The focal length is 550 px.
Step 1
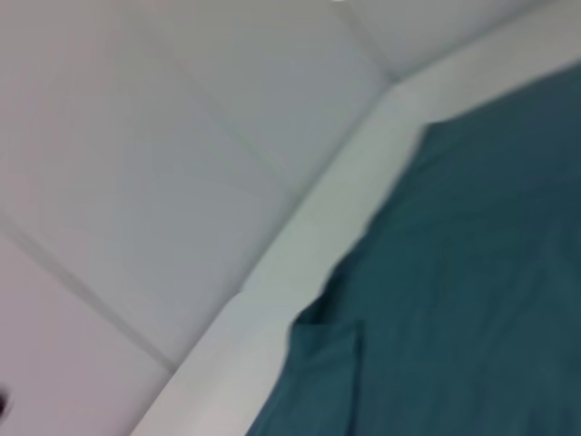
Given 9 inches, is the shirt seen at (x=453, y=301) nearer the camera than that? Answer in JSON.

{"answer": false}

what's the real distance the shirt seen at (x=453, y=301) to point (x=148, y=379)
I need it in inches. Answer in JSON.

{"answer_in": 22.2}

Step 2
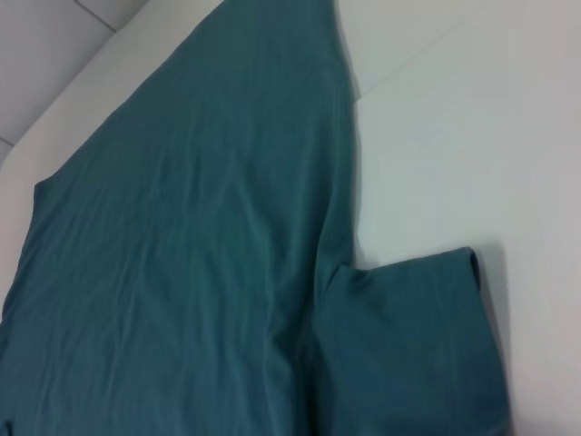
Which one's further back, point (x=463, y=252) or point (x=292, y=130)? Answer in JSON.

{"answer": "point (x=292, y=130)"}

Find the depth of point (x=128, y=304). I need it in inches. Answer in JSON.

{"answer_in": 17.8}

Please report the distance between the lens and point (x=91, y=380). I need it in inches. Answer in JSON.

{"answer_in": 17.1}

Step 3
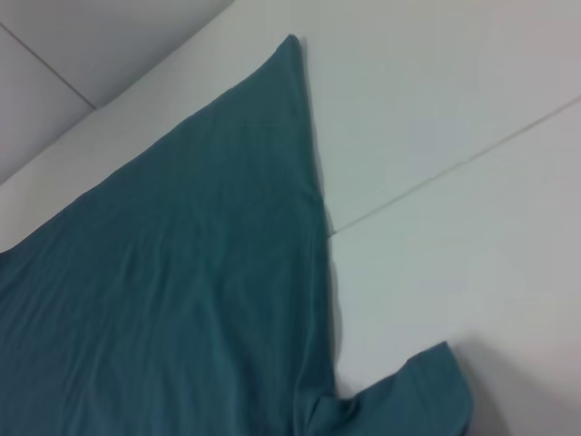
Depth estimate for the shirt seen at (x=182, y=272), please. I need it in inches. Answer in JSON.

{"answer_in": 18.3}

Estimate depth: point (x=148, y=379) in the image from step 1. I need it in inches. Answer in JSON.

{"answer_in": 34.3}

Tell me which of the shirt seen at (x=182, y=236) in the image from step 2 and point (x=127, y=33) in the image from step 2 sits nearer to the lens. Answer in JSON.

{"answer": "shirt seen at (x=182, y=236) in the image from step 2"}

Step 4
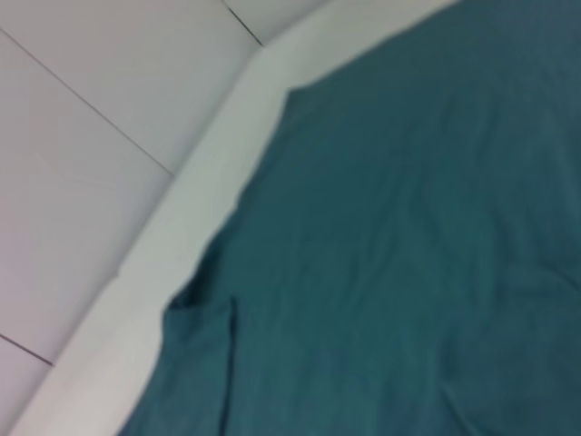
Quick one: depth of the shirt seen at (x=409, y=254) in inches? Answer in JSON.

{"answer_in": 16.1}

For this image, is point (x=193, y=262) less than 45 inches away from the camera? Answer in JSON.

{"answer": true}

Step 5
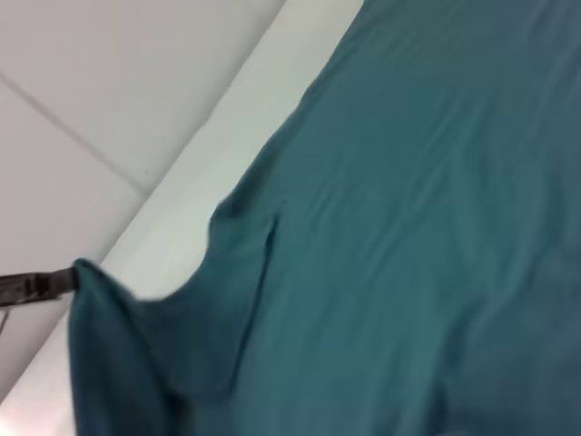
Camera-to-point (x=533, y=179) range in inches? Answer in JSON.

{"answer_in": 13.3}

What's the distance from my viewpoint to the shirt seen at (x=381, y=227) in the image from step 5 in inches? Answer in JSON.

{"answer_in": 16.3}

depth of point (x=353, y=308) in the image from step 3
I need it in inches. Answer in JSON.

{"answer_in": 12.9}

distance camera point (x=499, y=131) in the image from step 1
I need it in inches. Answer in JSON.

{"answer_in": 26.3}

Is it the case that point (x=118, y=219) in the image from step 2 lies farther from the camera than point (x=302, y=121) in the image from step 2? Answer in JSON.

{"answer": true}

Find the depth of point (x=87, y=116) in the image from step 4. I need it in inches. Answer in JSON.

{"answer_in": 36.2}

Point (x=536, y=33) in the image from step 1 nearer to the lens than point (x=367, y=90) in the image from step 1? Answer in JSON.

{"answer": true}

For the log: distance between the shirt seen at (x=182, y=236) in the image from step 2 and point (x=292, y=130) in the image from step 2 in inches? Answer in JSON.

{"answer_in": 4.9}

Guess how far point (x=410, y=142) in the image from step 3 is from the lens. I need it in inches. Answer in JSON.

{"answer_in": 15.4}

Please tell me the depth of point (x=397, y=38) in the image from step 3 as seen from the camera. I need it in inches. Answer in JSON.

{"answer_in": 19.1}

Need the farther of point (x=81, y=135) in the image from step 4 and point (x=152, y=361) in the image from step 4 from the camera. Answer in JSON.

{"answer": "point (x=81, y=135) in the image from step 4"}

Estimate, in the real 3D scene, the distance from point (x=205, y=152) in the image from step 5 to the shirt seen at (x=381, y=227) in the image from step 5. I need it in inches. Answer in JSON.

{"answer_in": 19.5}

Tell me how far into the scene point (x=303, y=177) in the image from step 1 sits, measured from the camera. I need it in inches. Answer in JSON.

{"answer_in": 42.3}

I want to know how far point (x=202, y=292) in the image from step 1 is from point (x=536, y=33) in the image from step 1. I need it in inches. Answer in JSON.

{"answer_in": 26.3}

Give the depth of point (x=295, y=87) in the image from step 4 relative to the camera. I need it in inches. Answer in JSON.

{"answer_in": 33.8}

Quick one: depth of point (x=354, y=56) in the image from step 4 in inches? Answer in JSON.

{"answer_in": 30.0}

